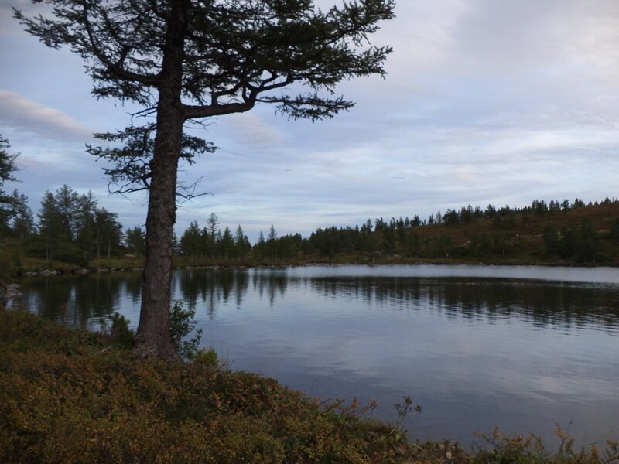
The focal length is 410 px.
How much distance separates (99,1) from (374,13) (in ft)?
22.2

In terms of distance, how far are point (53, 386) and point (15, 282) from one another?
63.8 metres

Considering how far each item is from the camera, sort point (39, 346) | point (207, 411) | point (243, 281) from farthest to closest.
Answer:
point (243, 281) → point (39, 346) → point (207, 411)

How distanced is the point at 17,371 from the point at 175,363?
11.0 ft

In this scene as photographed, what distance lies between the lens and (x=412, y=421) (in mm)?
12016

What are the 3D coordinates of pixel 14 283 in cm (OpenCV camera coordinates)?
(-4019, 701, 5550)

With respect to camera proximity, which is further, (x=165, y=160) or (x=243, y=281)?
(x=243, y=281)

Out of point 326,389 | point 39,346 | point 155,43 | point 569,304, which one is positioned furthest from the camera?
point 569,304

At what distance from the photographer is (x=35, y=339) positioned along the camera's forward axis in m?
9.91

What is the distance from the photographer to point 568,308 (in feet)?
119

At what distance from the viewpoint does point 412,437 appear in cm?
1066

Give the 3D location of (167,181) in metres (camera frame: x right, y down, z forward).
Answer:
(-3.60, -1.28, 10.34)

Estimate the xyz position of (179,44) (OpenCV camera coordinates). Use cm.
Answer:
(-342, -495, 1075)

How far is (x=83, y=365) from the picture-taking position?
24.6ft

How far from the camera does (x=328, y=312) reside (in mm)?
35500

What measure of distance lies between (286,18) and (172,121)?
156 inches

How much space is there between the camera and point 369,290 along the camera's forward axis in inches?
2111

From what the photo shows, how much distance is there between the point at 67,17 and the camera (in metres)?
9.84

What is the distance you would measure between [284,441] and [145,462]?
2106mm

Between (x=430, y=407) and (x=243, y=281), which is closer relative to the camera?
(x=430, y=407)

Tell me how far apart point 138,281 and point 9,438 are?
6702cm

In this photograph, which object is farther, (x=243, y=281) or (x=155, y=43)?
(x=243, y=281)

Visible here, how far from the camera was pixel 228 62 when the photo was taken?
11.0 metres
